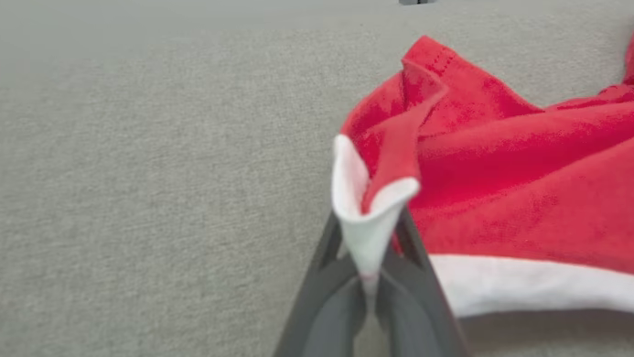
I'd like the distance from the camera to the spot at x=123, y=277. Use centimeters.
About 16.0 centimetres.
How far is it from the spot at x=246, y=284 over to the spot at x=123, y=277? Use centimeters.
Looks like 4.2 centimetres.
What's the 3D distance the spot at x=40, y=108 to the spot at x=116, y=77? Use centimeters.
Straight line: 4.2 centimetres.
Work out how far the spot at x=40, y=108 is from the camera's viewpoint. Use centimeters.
Around 25.1 centimetres.
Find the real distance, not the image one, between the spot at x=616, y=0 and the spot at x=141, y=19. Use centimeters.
~53.1 centimetres
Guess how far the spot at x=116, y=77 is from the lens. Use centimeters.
Its depth is about 27.2 centimetres.
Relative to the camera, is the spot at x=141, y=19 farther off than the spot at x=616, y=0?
Yes.
